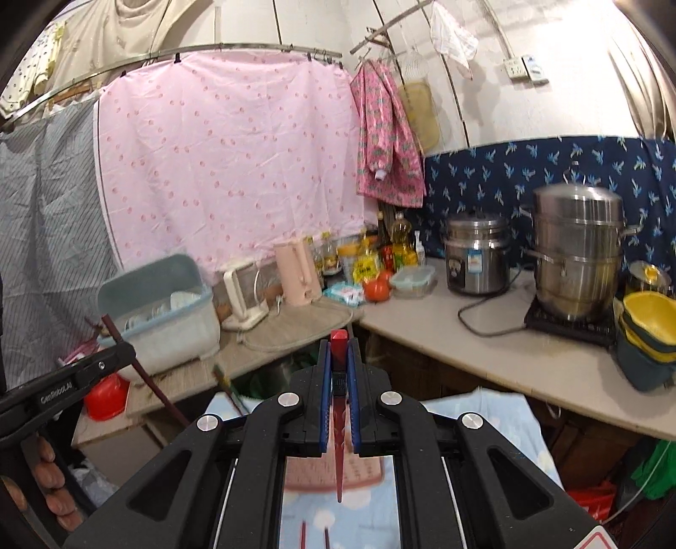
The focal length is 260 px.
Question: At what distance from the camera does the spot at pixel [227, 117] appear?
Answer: 81.2 centimeters

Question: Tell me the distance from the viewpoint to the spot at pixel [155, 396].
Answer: 54.1 centimeters

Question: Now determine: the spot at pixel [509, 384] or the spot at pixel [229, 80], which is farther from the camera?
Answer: the spot at pixel [229, 80]

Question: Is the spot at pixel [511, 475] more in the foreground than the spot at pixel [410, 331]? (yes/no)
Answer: yes

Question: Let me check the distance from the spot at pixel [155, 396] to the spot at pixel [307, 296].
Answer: 64.9 centimeters

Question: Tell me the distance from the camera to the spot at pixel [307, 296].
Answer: 99.4 centimeters

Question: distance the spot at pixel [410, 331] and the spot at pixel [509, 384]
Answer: 33.9 centimeters

